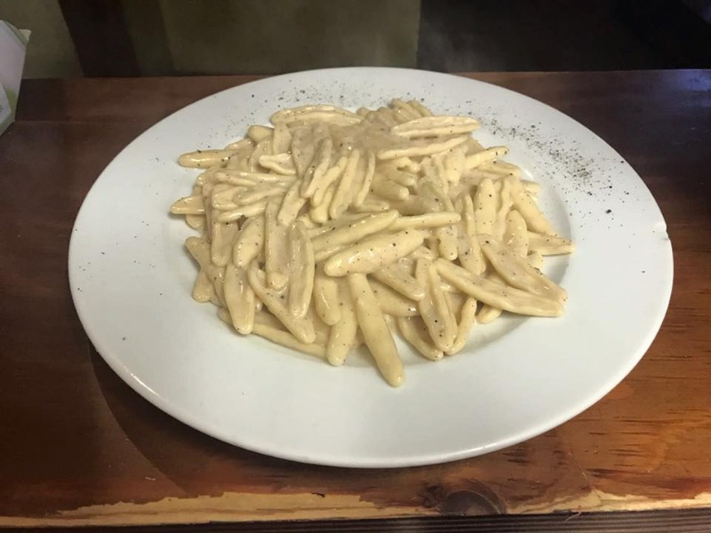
**Length of the pile of pasta, in centimeters? Digits only.**
20.7

**Camera distance of the white ceramic plate, in centimeters? Digits only.**
43.9

**Straight-line distance, the pile of pasta @ <366, 234> to the white ceramic plate @ <354, 397>, in centimeters? Digits only.**
9.7

**how long the white ceramic plate in real life
In centimeters, please. Digits only.**
27.8

